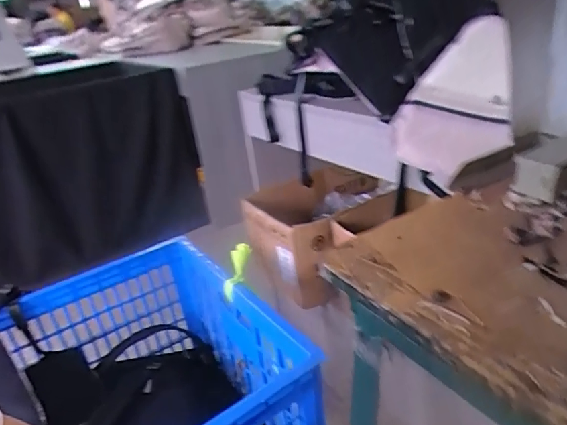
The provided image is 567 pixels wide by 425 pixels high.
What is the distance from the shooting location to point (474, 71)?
0.762 metres

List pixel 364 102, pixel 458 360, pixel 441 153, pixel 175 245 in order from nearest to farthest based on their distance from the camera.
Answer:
pixel 458 360
pixel 441 153
pixel 364 102
pixel 175 245

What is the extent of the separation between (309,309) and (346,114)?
56.2 centimetres

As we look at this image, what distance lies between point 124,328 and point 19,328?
0.249 metres

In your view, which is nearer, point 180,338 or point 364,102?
point 364,102

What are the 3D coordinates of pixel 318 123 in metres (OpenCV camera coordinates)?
(0.078, -0.199, 1.032)

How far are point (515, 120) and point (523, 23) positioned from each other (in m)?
0.116

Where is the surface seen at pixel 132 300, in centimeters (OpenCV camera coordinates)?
(-40.9, 23.9, 124.6)

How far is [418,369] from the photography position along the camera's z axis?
1065 mm

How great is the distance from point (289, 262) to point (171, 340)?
1.400ft

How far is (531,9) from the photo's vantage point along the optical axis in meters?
0.479

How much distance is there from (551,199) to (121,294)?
1.073m

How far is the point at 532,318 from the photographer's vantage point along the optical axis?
11.70 inches

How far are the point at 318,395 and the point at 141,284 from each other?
0.650 meters

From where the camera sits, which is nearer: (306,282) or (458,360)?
(458,360)

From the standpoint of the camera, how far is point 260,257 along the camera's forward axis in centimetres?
132.2

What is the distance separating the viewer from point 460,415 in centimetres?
106.2

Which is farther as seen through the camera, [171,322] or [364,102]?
[171,322]

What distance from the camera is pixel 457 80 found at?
767 mm

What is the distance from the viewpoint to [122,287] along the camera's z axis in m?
1.215

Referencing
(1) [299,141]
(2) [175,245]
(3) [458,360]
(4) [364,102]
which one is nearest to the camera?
(3) [458,360]

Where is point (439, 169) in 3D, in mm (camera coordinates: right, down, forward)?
(257, -70, 745)

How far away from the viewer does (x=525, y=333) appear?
0.286 m
